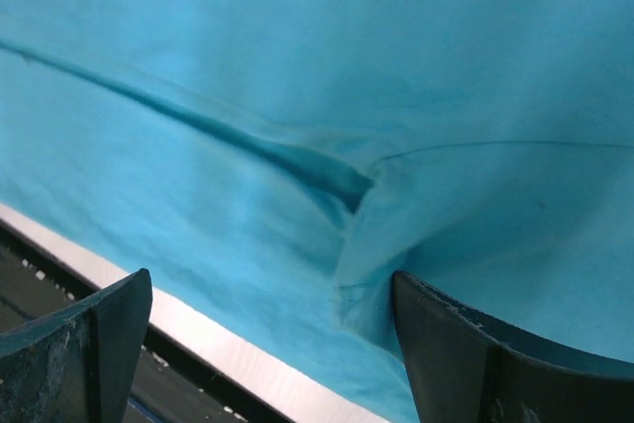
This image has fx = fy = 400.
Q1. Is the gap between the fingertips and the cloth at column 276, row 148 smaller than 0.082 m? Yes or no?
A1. yes

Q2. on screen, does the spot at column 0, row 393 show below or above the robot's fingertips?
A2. below

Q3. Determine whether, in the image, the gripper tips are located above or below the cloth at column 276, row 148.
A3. below

